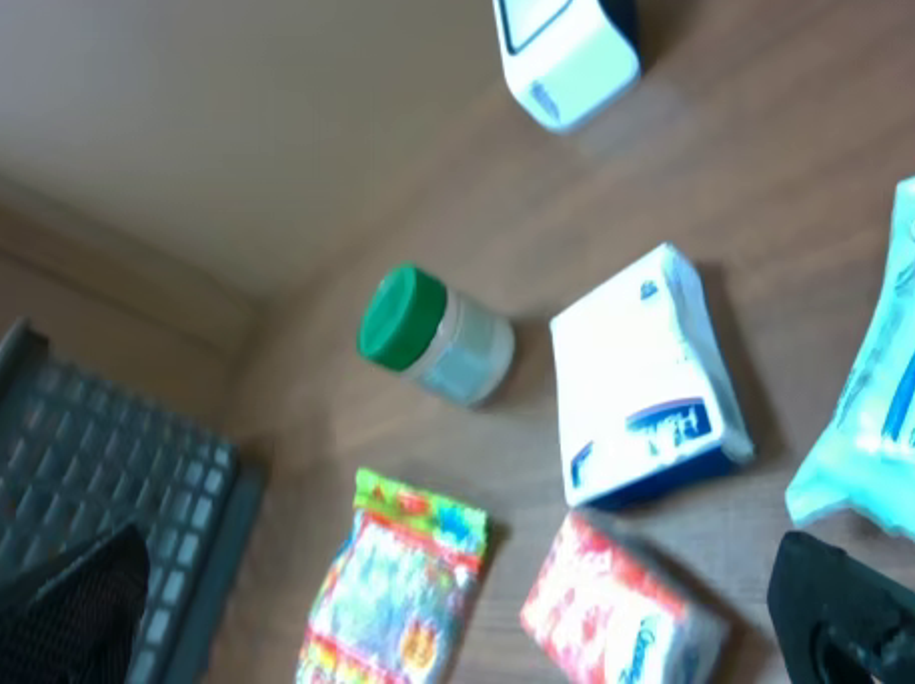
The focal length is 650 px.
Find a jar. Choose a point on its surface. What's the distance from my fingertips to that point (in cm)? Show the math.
Where the fingertips would meet: pixel (457, 559), depth ~ 9.5 cm
Jar: pixel (431, 335), depth ~ 37.9 cm
Ahead = object depth - fingertip depth = 37.9 - 9.5 = 28.4 cm
Right of the fingertips ~ -1.6 cm
Down from the fingertips ~ -2.7 cm
Distance = sqrt(ahead**2 + right**2 + down**2) = sqrt(28.4**2 + (-1.6)**2 + (-2.7)**2) = 28.6 cm
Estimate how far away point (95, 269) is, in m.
0.964
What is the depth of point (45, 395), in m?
0.584
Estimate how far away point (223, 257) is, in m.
1.028
